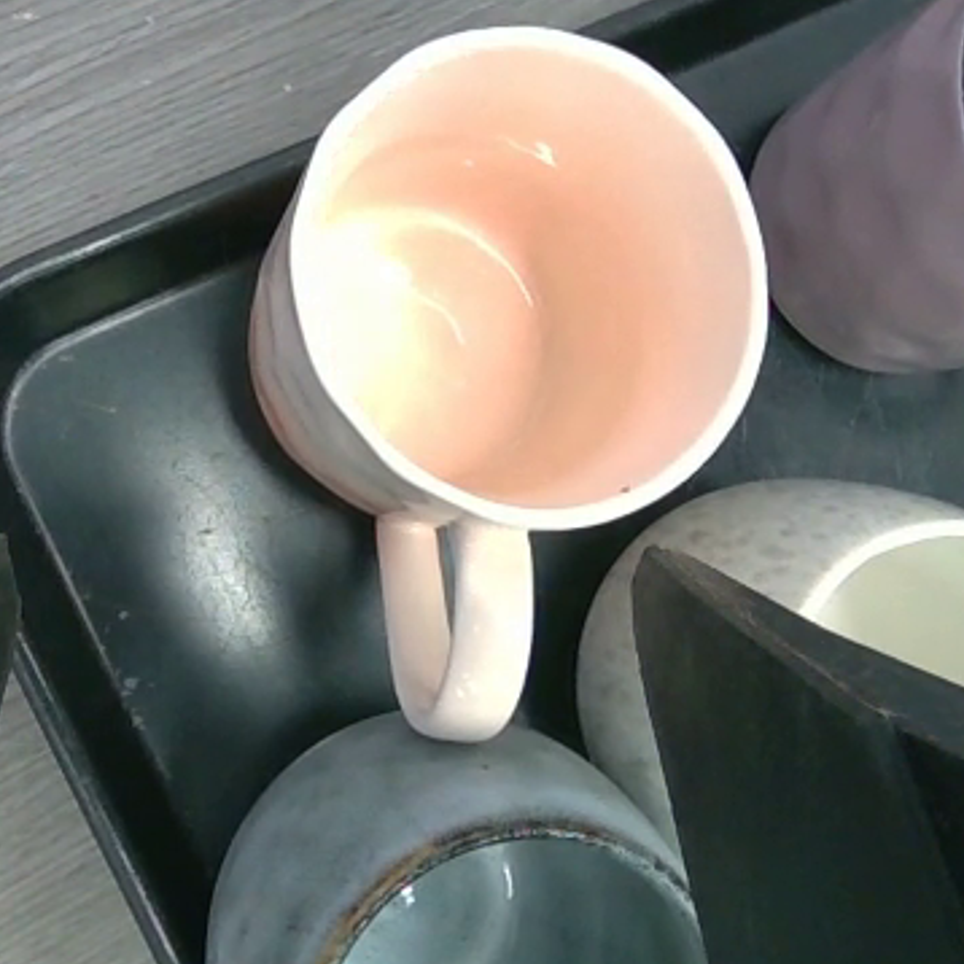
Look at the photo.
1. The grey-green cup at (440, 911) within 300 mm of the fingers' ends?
yes
